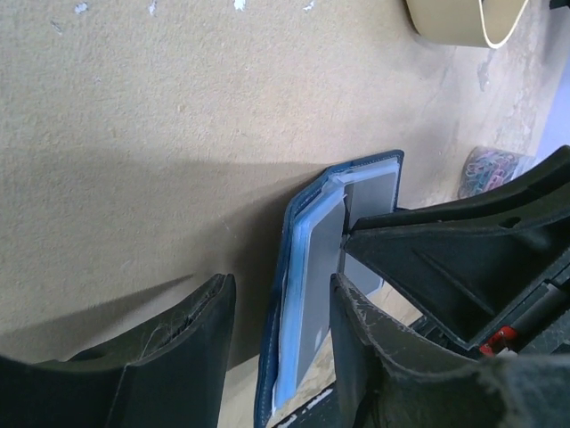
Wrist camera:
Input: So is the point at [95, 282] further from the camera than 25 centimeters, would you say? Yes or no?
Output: No
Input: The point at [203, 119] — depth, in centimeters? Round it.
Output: The point at [203, 119] sits about 14 centimeters away.
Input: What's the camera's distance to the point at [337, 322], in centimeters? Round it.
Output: Roughly 11 centimeters.
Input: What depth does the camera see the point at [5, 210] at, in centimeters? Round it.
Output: Maybe 10 centimeters.
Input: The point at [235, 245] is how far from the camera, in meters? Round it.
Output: Around 0.17 meters.
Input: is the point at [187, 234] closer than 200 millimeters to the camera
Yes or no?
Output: Yes
